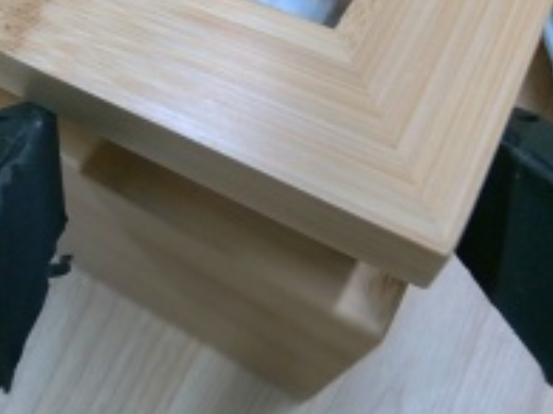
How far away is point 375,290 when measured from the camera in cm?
9.3

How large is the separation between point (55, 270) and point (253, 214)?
97mm

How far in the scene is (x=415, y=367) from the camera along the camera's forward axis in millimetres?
172

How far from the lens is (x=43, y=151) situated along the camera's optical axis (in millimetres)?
85

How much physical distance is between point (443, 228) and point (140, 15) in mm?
49

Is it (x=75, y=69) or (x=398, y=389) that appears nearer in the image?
(x=75, y=69)

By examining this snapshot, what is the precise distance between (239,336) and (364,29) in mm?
80

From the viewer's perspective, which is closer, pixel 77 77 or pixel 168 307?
pixel 77 77

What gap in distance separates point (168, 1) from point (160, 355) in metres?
0.106

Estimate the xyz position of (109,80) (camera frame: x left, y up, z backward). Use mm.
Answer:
(22, 17, -78)

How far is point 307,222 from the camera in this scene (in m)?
0.079

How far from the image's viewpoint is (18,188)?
0.254ft

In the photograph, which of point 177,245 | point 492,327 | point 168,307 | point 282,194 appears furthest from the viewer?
point 492,327

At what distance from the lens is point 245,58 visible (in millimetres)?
81

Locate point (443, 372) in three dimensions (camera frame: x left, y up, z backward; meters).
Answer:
(-0.044, -0.044, -0.173)

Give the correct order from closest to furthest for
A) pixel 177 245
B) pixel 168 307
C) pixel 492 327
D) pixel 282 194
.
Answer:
pixel 282 194 → pixel 177 245 → pixel 168 307 → pixel 492 327

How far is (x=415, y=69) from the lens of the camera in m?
0.082

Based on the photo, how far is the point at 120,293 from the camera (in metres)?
0.168

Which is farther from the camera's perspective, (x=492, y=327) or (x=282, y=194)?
(x=492, y=327)

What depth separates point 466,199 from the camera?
76mm

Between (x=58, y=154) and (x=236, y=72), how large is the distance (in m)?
0.032

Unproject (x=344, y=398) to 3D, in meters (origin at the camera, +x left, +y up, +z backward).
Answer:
(-0.017, -0.049, -0.167)
